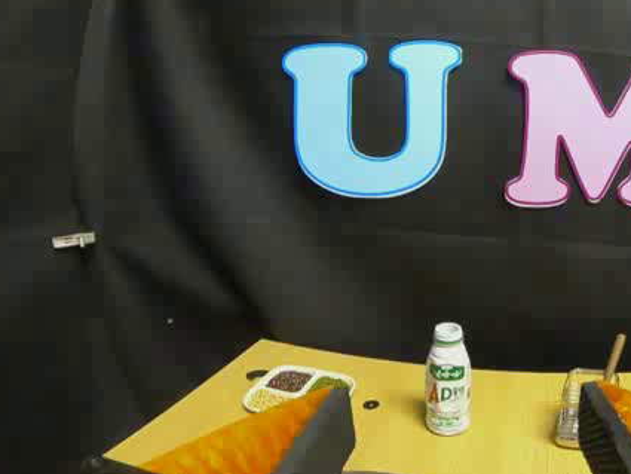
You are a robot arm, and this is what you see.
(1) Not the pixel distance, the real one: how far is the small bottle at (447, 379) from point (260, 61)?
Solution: 70.7 centimeters
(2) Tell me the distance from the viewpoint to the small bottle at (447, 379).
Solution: 58.8 centimeters
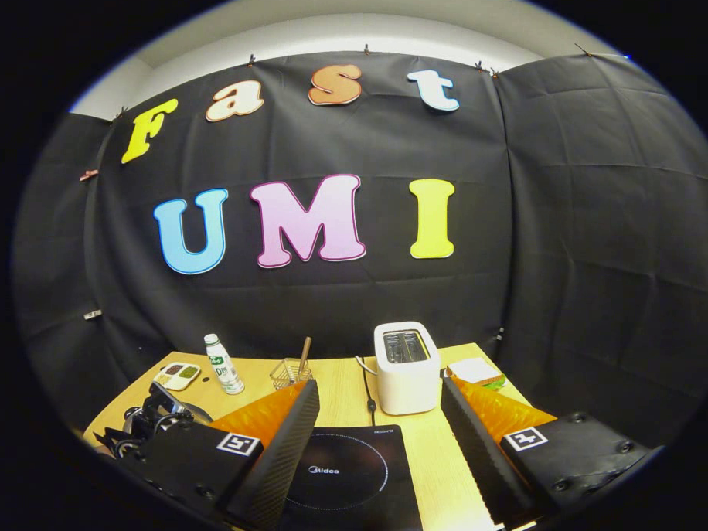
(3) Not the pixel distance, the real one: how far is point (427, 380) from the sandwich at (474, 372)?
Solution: 16.1 centimeters
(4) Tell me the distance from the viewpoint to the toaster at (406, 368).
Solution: 42.0 centimeters
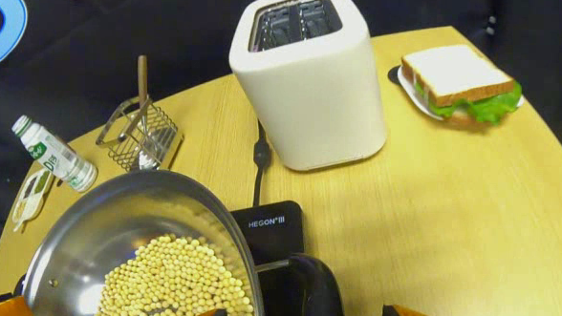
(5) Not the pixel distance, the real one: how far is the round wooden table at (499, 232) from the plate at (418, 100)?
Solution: 19.9 centimeters
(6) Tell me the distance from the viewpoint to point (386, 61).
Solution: 43.1 centimeters
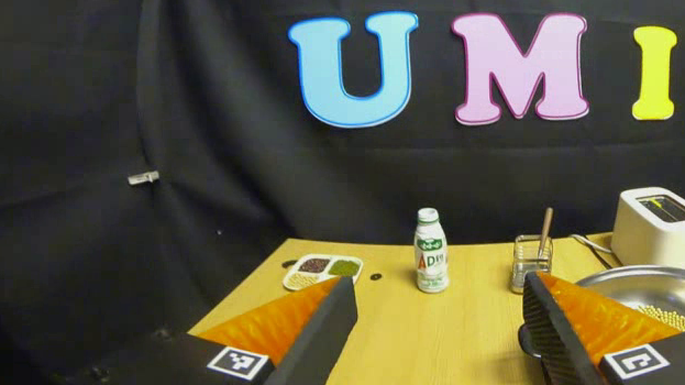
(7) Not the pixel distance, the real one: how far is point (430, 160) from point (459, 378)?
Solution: 59.9 centimeters
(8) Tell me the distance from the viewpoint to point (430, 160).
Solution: 86.0 centimeters
